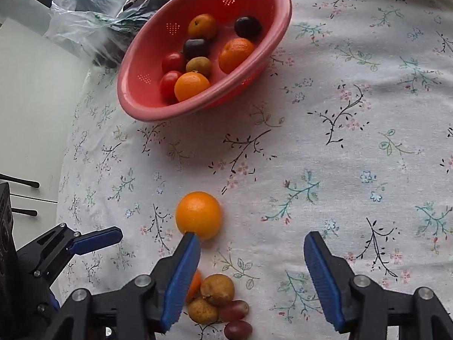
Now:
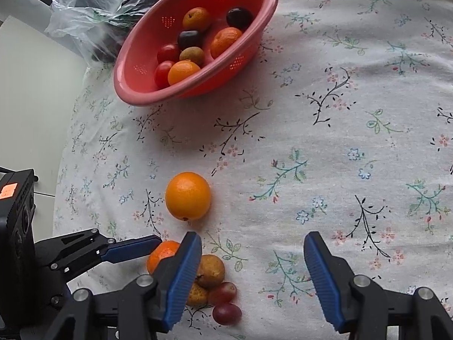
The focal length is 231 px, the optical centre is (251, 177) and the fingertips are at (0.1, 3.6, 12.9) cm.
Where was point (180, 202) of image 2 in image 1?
[191, 222]
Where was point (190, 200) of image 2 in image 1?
[200, 220]
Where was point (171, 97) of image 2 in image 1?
[180, 115]
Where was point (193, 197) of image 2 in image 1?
[203, 217]
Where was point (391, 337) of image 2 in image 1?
out of view
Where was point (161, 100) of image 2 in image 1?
[169, 118]
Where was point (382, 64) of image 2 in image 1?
[395, 81]
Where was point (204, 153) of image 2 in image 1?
[213, 170]
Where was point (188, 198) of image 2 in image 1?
[199, 218]
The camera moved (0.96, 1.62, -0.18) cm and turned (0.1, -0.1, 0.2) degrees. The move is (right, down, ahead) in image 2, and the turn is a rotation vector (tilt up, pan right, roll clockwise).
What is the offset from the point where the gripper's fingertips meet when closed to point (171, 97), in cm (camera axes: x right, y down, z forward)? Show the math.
In image 1: (180, 115)
Lens distortion: too large to triangulate
Estimated depth: about 16.2 cm
Right of the camera: about -6.1 cm
Down from the camera: about -6.1 cm
From the fingertips = (right, down, depth) - fingertips = (-6.1, -6.1, 16.2) - (0.1, 3.6, 12.9) = (-6.2, -9.7, 3.3) cm
If I closed now, would that point be between the fingertips? no
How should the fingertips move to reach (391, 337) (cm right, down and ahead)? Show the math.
In image 1: out of view, so can't triangulate
Estimated depth: about 11.6 cm
Right of the camera: about 10.4 cm
Down from the camera: about 11.7 cm
From the fingertips = (right, down, depth) - fingertips = (10.4, 11.7, 11.6) - (0.1, 3.6, 12.9) = (10.3, 8.1, -1.3) cm
If I closed now, would that point be between the fingertips? no
